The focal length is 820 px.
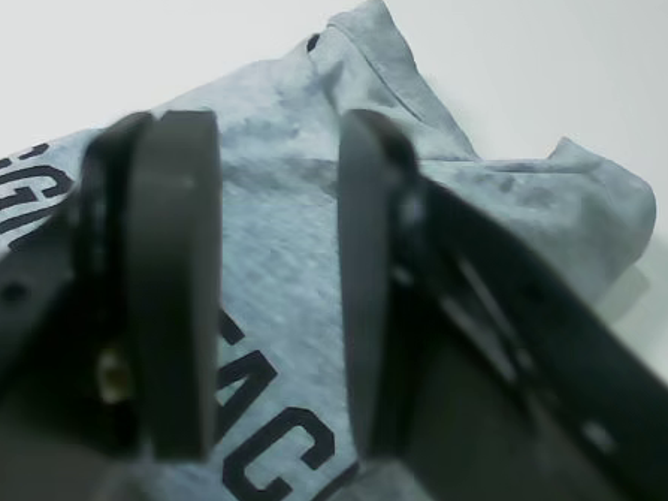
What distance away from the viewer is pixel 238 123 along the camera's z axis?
27.5 cm

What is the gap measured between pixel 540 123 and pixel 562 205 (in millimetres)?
104

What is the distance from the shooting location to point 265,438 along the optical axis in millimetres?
224

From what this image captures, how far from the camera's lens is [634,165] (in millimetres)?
358

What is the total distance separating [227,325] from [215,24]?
0.203 metres

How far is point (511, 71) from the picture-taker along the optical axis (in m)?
0.388

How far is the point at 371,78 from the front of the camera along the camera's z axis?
0.306 metres

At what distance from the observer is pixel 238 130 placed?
0.896 ft

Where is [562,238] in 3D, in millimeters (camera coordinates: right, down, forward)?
(75, -4, 273)

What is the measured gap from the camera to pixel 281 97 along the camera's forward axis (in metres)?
0.287

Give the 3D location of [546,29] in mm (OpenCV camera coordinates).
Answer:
(106, -111, 410)

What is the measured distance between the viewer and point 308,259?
250mm

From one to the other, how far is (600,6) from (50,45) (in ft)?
0.906

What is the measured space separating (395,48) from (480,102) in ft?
0.212

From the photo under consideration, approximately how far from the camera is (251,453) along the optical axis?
0.222 meters

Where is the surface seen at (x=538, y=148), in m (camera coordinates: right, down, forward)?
(0.089, -0.045, 0.358)
